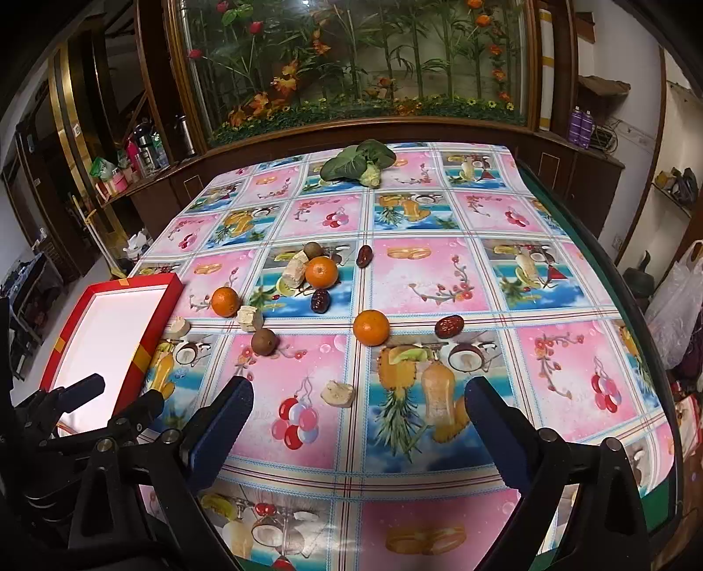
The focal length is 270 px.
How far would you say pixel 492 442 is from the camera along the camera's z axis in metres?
0.078

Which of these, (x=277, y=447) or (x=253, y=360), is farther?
(x=253, y=360)

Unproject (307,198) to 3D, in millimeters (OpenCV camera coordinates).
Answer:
(-94, -193, 471)

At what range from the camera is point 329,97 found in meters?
1.062

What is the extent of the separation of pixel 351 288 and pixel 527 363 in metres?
0.198

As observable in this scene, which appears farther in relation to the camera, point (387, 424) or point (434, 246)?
point (434, 246)

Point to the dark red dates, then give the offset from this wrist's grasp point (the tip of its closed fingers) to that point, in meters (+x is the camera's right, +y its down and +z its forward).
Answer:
(449, 326), offset (0.081, -0.015, 0.103)

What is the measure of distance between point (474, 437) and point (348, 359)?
127 mm

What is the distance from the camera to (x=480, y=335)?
9.37 inches

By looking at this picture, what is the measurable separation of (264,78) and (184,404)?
145.2 cm

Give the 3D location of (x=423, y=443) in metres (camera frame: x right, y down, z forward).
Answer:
(0.049, 0.106, 0.178)

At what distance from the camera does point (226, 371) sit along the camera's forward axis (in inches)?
9.44

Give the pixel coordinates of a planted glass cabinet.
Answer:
[352,57]

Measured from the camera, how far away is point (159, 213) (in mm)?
1299

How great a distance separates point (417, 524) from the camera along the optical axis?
13.4 centimetres

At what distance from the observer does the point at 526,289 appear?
26.9 centimetres

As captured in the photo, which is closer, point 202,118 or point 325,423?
point 325,423

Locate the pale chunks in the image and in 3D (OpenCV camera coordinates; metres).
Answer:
[337,394], at (-0.016, 0.072, 0.202)

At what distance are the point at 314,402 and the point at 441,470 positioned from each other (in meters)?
0.115

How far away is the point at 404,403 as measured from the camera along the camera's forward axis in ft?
0.669
